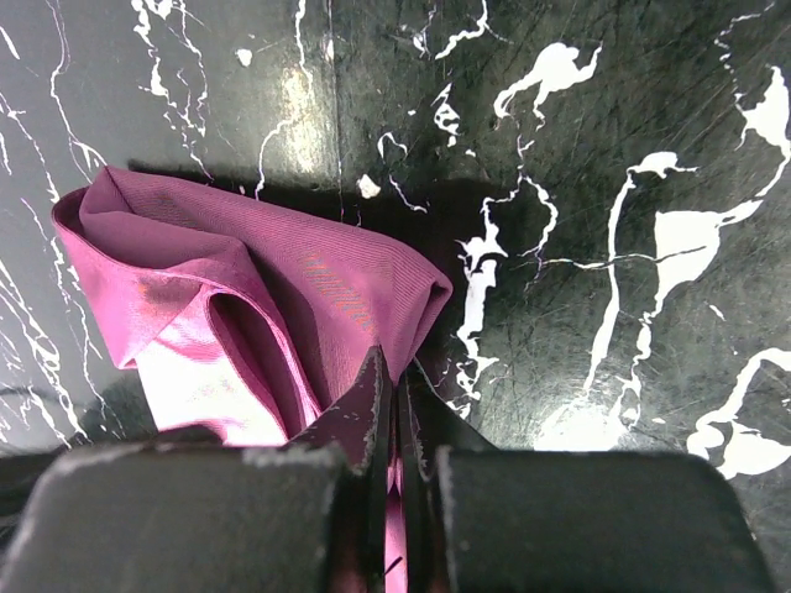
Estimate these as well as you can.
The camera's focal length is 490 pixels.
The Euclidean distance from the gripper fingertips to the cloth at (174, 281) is 7.0 cm.
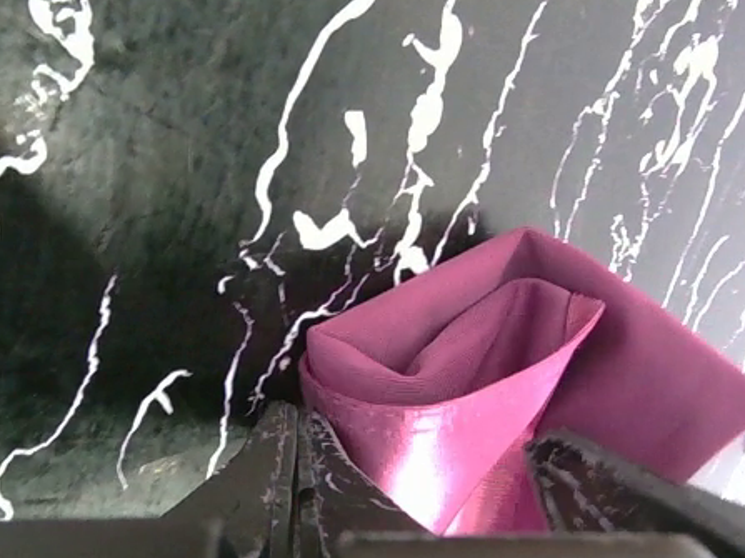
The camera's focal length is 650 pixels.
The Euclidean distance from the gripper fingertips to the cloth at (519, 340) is 5.8 cm.
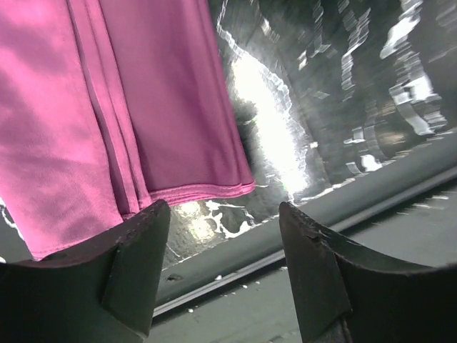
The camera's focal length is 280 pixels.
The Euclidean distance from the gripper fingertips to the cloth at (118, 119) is 8.6 cm.
